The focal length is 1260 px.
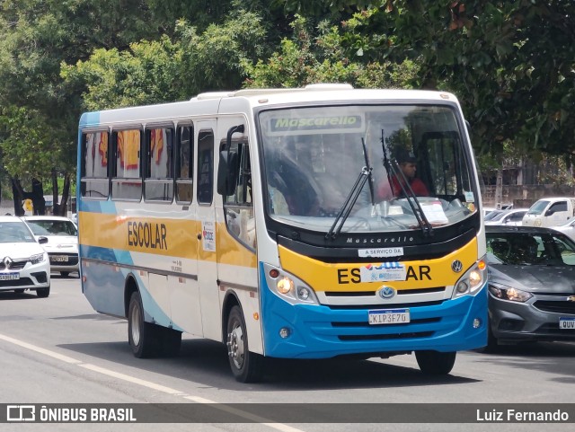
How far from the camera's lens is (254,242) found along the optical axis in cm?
1133

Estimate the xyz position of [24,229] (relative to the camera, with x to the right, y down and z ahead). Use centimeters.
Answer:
(-561, 29, 2681)

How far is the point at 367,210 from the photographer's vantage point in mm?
11312

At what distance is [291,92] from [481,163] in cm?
1615

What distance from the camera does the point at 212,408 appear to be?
10148 mm

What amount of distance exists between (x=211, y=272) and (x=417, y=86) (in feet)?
24.0

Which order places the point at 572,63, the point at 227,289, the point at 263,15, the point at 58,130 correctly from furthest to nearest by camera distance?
the point at 58,130 > the point at 263,15 > the point at 572,63 > the point at 227,289

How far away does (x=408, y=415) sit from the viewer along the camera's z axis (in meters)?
9.55

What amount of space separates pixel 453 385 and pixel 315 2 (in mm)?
6979

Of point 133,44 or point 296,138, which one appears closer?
point 296,138

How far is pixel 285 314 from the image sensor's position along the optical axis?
11023mm

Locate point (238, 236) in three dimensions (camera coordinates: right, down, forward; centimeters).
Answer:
(-46, 19, 1175)

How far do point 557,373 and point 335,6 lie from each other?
5944 millimetres

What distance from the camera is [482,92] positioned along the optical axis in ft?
60.7

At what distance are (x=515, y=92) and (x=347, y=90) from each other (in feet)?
23.9

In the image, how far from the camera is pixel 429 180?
38.5 feet

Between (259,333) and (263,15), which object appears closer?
(259,333)

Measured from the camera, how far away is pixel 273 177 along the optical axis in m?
11.4

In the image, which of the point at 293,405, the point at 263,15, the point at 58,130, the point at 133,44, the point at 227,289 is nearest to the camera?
the point at 293,405

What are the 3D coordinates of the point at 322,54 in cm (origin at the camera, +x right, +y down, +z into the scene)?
(80, -365, 2836)

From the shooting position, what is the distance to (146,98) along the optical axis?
3550cm

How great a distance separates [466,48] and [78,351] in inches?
255

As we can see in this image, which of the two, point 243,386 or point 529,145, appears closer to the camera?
point 243,386
